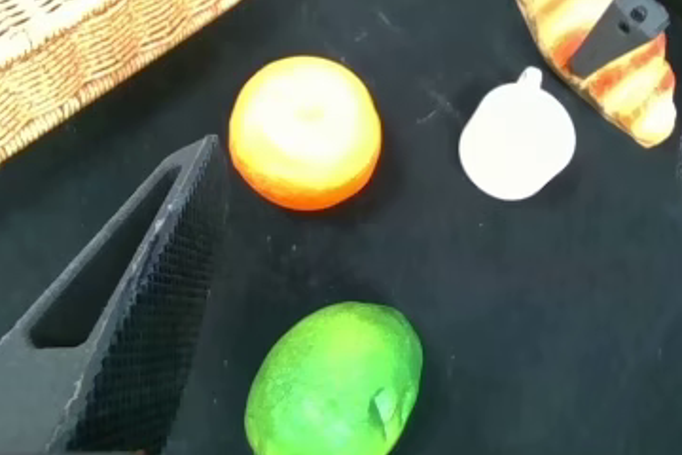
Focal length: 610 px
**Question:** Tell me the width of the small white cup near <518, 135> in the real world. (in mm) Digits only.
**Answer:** 61

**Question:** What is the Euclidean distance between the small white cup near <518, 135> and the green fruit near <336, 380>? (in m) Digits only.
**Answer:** 0.15

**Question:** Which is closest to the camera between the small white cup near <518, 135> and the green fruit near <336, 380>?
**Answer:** green fruit

